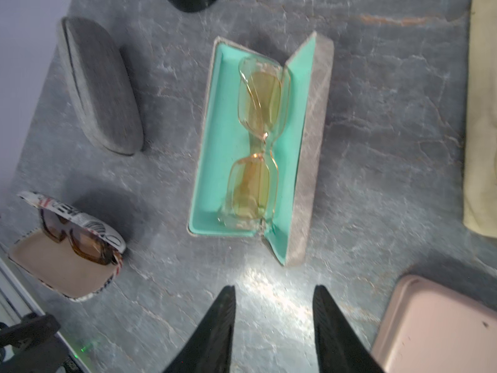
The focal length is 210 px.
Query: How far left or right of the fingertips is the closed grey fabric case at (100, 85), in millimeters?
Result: left 185 millimeters
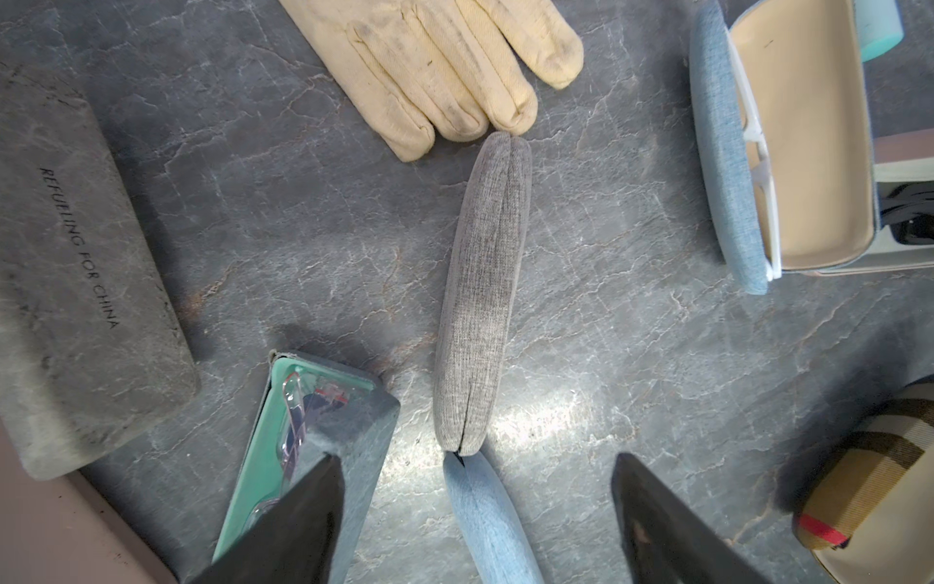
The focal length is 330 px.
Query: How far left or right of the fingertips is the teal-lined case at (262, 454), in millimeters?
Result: left 124 millimeters
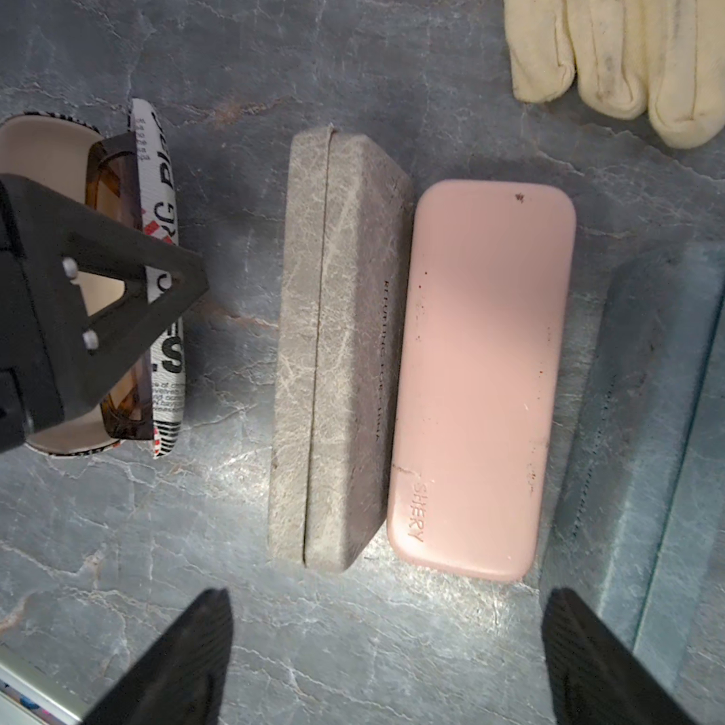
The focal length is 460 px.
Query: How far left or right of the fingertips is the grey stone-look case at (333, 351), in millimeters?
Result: left 19 millimeters
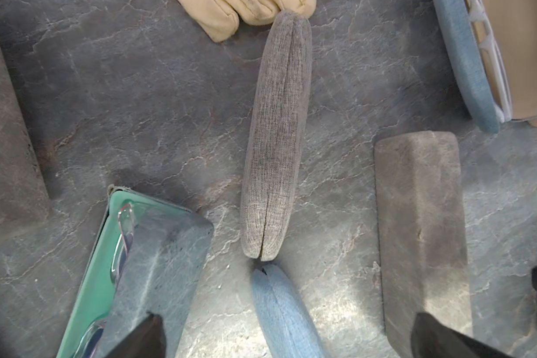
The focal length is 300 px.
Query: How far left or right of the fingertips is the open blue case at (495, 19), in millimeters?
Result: right 175 millimeters
